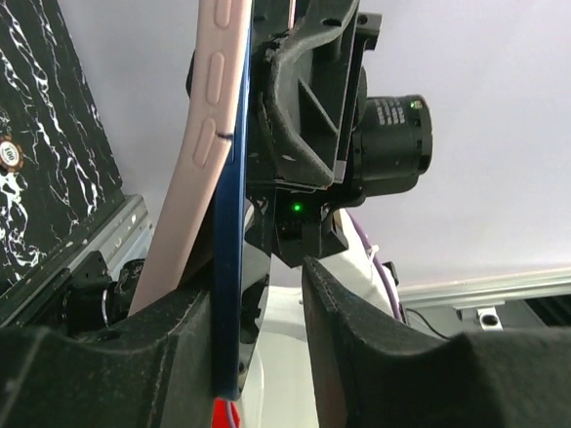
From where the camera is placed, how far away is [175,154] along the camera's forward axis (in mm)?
670

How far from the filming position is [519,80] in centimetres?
58.8

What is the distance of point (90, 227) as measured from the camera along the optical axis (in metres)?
0.545

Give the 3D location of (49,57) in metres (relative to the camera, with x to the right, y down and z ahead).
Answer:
(-0.320, -0.213, 0.500)

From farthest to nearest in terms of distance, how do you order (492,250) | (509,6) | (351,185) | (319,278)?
(492,250)
(509,6)
(351,185)
(319,278)

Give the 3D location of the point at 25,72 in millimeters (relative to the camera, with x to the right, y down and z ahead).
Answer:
(-317, -173, 450)

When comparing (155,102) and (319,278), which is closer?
(319,278)

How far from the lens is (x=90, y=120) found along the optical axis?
1.909 feet

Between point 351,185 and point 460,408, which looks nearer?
point 460,408

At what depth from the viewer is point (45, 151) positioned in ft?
1.526

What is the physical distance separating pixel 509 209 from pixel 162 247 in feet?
2.427

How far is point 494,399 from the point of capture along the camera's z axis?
3.2 cm

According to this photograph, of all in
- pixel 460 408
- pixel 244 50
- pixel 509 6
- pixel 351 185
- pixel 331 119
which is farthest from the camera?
pixel 509 6

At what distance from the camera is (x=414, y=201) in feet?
2.281

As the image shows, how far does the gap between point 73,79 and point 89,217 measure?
20.8 centimetres

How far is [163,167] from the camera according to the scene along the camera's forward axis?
26.81 inches

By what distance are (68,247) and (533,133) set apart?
0.720 metres

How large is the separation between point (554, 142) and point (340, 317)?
70.9cm

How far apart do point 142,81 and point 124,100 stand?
46 mm

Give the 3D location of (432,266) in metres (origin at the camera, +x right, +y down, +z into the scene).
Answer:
(0.292, 0.104, 0.767)

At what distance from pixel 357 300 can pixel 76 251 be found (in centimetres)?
50.4

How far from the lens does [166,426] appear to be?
6.6cm

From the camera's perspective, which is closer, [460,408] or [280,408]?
[460,408]
